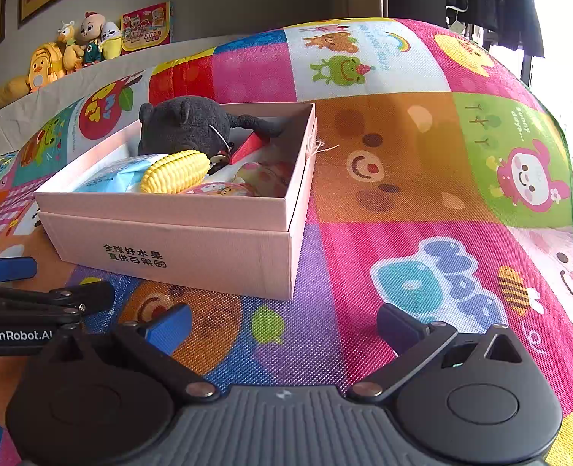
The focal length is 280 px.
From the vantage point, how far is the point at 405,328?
0.100 metres

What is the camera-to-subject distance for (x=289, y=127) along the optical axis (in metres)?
0.285

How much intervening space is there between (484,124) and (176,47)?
1000 millimetres

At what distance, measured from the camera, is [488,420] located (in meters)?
0.037

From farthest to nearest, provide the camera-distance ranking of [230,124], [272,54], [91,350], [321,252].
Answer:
[272,54] → [230,124] → [321,252] → [91,350]

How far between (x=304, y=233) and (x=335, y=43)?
27.6 cm

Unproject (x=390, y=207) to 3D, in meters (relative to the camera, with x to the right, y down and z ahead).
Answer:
(0.097, -0.024, 0.253)

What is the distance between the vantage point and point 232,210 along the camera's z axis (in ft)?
0.412

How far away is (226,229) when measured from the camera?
0.428 feet

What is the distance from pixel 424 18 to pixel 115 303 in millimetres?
1046

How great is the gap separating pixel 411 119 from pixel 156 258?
312 mm

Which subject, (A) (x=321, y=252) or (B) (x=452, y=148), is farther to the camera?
(B) (x=452, y=148)

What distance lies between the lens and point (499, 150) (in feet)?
0.905

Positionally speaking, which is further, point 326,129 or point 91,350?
point 326,129

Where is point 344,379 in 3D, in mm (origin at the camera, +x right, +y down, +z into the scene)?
(29, 73, 126)

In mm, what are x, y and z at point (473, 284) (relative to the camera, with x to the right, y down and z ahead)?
(135, 37, 170)

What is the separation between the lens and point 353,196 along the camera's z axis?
267 millimetres

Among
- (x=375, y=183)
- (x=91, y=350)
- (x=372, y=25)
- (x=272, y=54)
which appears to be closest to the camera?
(x=91, y=350)

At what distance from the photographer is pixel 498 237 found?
216 millimetres

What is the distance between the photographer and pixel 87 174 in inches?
8.44

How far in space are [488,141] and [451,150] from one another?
0.200 ft

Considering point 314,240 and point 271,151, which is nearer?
point 314,240

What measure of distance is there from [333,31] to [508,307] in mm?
404
